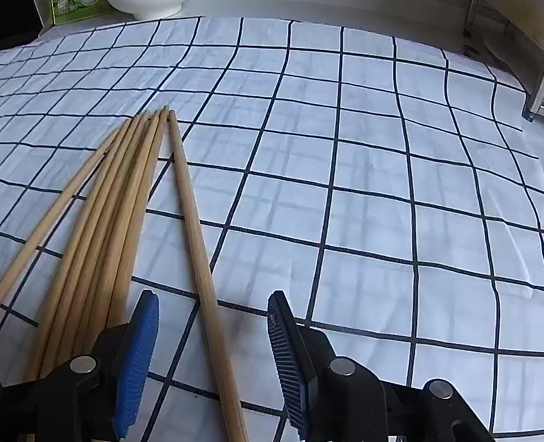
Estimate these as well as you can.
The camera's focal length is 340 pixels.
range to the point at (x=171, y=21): 11.7 inches
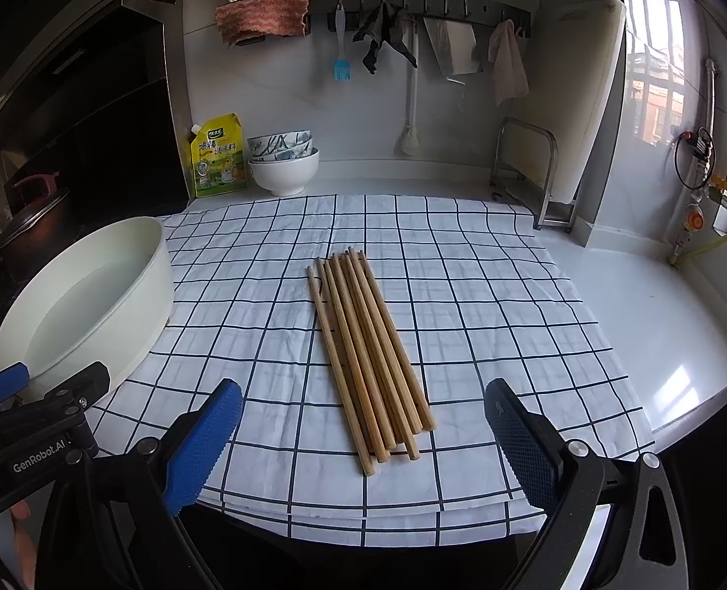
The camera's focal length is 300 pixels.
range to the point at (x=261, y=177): 19.3 inches
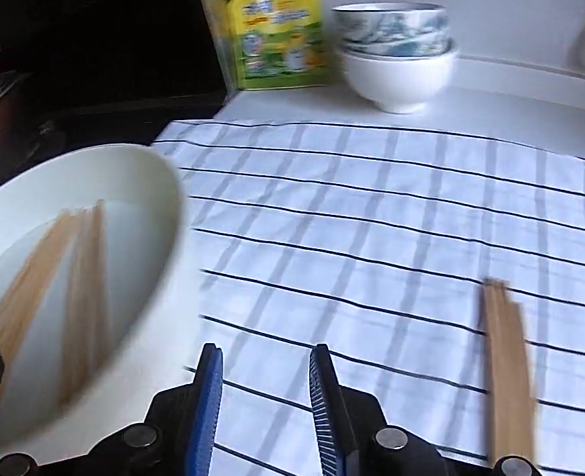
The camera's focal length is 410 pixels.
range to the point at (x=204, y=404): 3.4 inches
